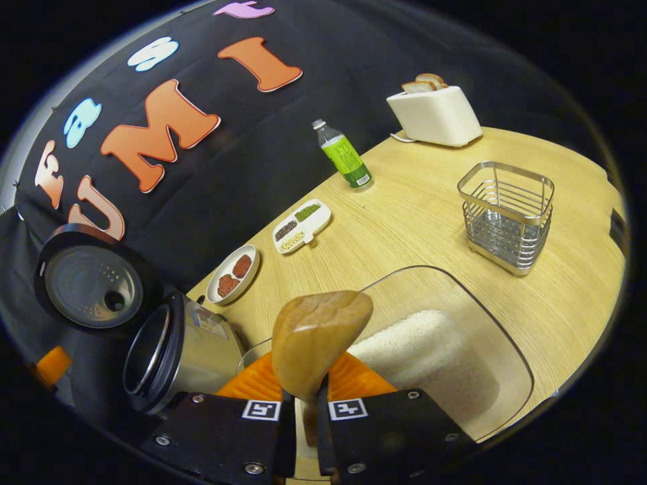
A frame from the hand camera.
the spot at pixel (147,268) range from camera (centimetres) ... 28
the divided dish located at (302,225) to the spot at pixel (298,387) straight line (centimetres) ... 44
measured depth of the divided dish located at (302,225) (centimetres) ... 50
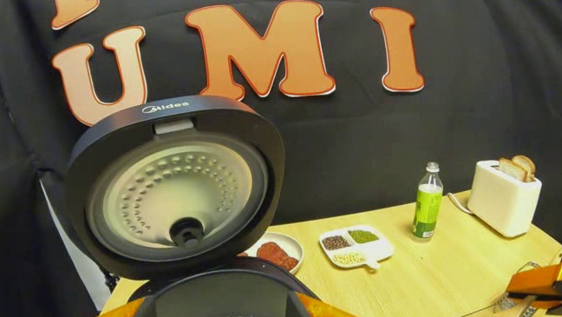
the spot at pixel (75,165) range from camera (centimetres) ... 18
the spot at pixel (258,146) to the spot at pixel (225,316) straight line (centimetres) ... 31
measured depth of the spot at pixel (305,288) (centimetres) ... 31
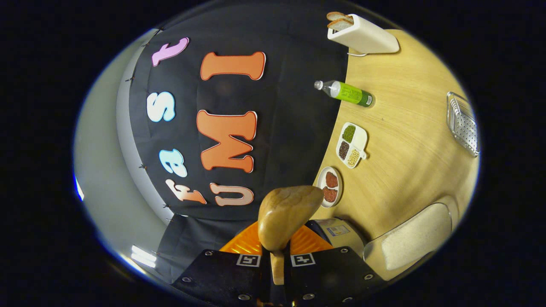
the green bottle located at (347,91) range from camera (centimetres) ... 30
the small plate located at (330,184) to the green bottle located at (347,91) straight line (centimetres) ... 45
measured depth of the spot at pixel (273,148) (centimetres) ... 69
